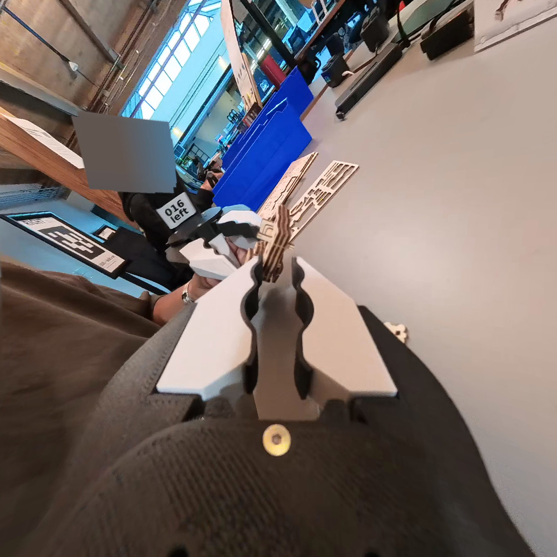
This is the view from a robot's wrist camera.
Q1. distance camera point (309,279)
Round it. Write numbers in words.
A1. Eleven centimetres.

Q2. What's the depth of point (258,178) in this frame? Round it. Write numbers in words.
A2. Fifty-seven centimetres.

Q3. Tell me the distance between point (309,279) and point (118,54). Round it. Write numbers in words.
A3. Six hundred fifty centimetres.

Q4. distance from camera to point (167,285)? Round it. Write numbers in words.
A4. One hundred twenty-three centimetres.

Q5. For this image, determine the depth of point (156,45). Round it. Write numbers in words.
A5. Four hundred forty-five centimetres.

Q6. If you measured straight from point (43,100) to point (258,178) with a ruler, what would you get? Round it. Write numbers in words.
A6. Four hundred eighty-six centimetres.

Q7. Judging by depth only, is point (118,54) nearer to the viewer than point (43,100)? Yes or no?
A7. No.

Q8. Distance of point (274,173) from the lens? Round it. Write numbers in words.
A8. Fifty-eight centimetres.

